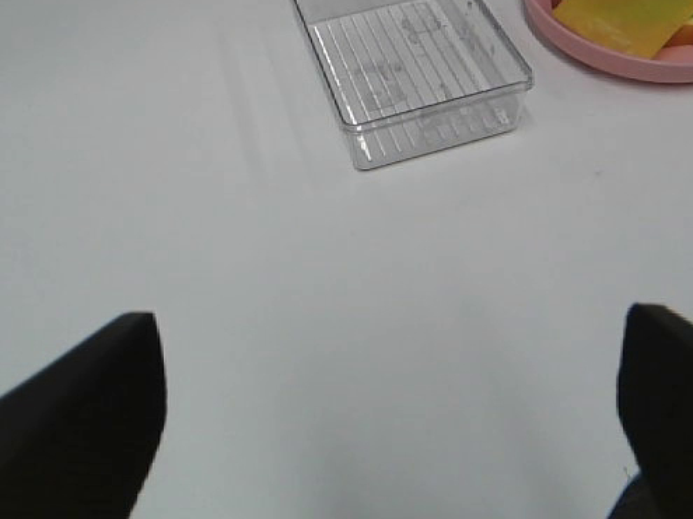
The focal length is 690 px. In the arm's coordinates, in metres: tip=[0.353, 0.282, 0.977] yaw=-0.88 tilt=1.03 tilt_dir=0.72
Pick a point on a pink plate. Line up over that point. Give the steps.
Pink plate: pixel (676, 65)
Where the gripper would land: below the image
Error right in the image ≈ 0.199 m
Error up in the image ≈ 0.317 m
Image right, in the arm's axes = (cos(yaw), sin(yaw)) = (cos(-0.88), sin(-0.88)) = (0.637, -0.771)
Image up, in the arm's axes = (-sin(yaw), cos(yaw)) = (0.771, 0.637)
Move = error right × image right + error up × image up = 0.199 × (0.637, -0.771) + 0.317 × (0.771, 0.637) = (0.371, 0.048) m
Target = tip + move = (0.353, 0.282) + (0.371, 0.048) = (0.724, 0.330) m
Length of the move = √(0.371² + 0.048²) = 0.374 m
Lined up before moving (within 0.02 m)? 0.374 ≥ 0.02, so no
